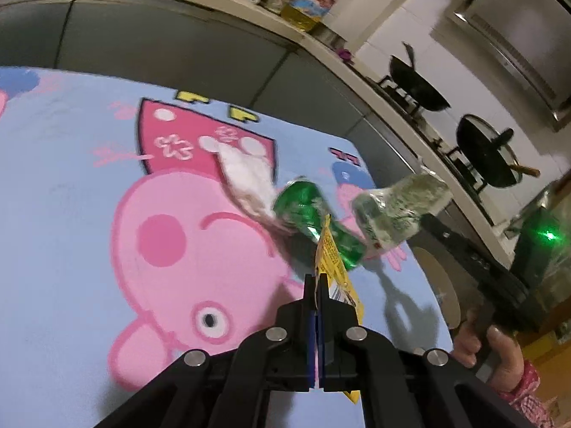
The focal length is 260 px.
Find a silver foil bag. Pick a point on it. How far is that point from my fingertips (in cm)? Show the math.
Where the fingertips would meet: at (313, 283), depth ≈ 13.1 cm
Silver foil bag: at (399, 208), depth ≈ 28.5 cm
Ahead = object depth - fingertip depth = 28.5 - 13.1 = 15.4 cm
Right of the fingertips ≈ 9.6 cm
Down from the fingertips ≈ -4.3 cm
Total distance = √(ahead² + right² + down²) = √(15.4² + 9.6² + (-4.3)²) = 18.6 cm
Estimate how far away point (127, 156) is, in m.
0.199
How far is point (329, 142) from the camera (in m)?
0.503
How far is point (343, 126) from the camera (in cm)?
79.5
